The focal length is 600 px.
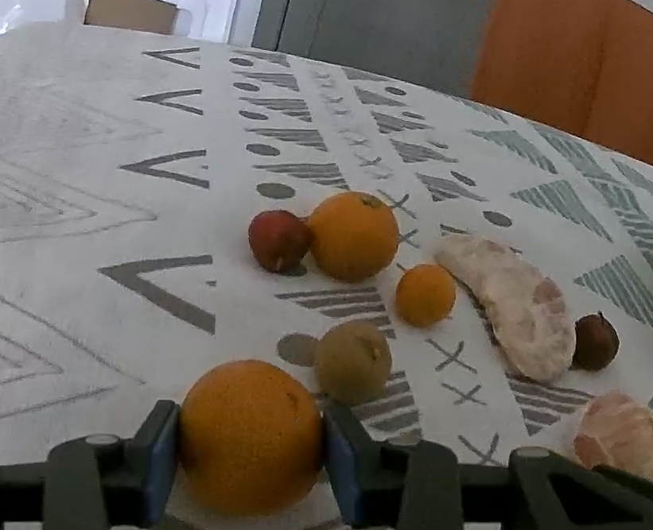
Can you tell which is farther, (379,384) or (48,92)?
(48,92)

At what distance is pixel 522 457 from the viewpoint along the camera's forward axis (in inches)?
3.94

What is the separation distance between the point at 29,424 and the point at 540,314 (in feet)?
0.69

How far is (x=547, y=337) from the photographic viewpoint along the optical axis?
24.2 cm

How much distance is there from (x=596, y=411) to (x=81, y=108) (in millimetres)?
302

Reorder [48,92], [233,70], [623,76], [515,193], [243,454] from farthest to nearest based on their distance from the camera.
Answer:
1. [623,76]
2. [233,70]
3. [515,193]
4. [48,92]
5. [243,454]

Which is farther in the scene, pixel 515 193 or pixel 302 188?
pixel 515 193

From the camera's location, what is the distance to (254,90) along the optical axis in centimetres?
39.0

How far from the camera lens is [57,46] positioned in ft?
1.25

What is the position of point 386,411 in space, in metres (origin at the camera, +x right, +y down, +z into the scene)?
(0.022, 0.051, 0.204)

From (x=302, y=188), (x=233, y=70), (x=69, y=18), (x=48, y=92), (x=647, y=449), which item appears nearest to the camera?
(x=647, y=449)

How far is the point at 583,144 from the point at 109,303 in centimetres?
48.8

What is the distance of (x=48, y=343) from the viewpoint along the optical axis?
177 millimetres

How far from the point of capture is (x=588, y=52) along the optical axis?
767mm

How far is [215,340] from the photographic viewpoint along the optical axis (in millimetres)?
203

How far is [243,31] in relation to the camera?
1613 mm

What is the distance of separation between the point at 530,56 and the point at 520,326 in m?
0.58

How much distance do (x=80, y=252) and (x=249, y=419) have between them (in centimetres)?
12.1

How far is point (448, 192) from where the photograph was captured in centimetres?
33.0

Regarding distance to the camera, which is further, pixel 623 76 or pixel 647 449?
pixel 623 76

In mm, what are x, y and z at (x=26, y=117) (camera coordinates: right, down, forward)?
(-162, -82, 287)

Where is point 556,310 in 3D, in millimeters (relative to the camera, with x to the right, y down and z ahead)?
(105, 20, 254)

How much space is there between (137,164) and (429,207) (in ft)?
0.50
